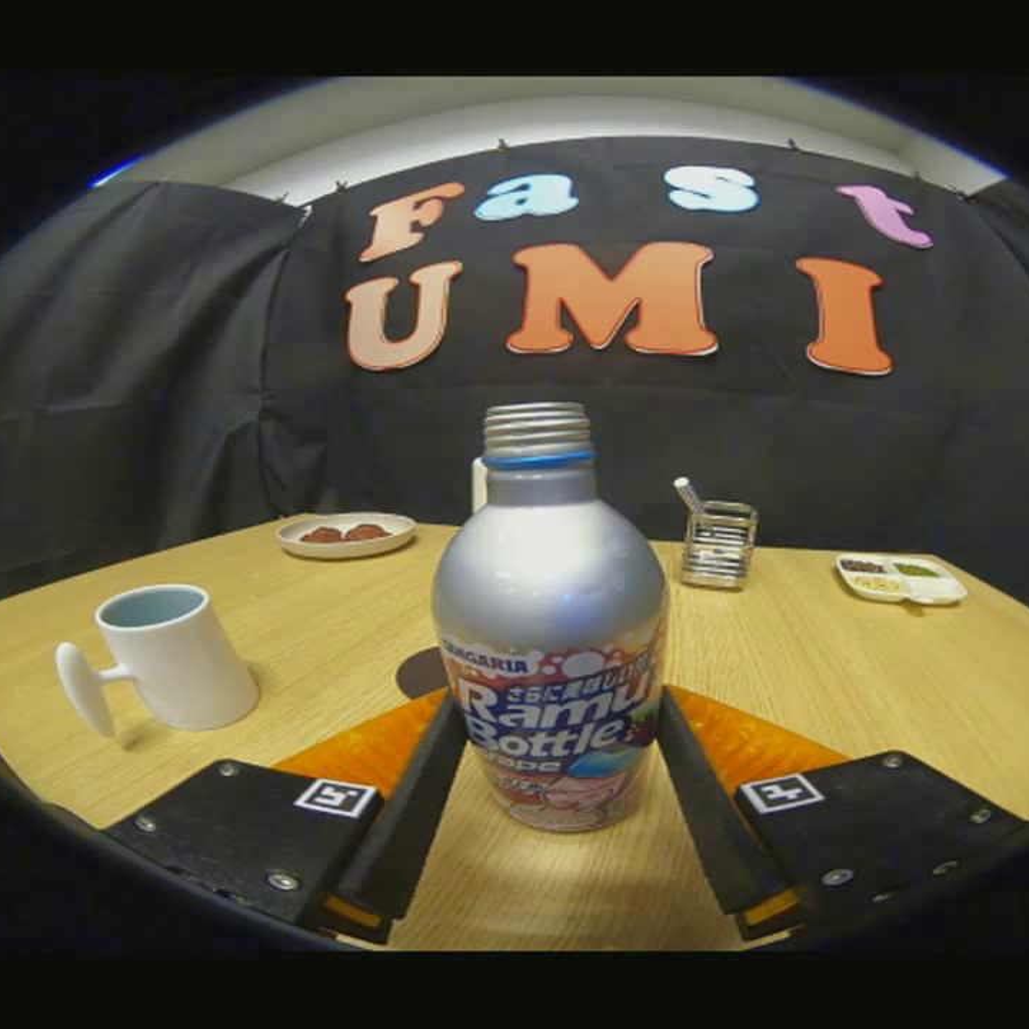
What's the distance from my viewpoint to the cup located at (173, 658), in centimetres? 18.8 centimetres
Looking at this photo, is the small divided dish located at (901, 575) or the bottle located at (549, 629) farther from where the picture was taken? the small divided dish
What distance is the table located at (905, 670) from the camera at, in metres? 0.280 metres
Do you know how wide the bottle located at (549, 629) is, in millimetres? 59 millimetres
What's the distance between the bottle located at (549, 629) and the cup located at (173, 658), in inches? 9.1 inches
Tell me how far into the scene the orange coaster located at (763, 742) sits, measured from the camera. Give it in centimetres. 10.1 centimetres
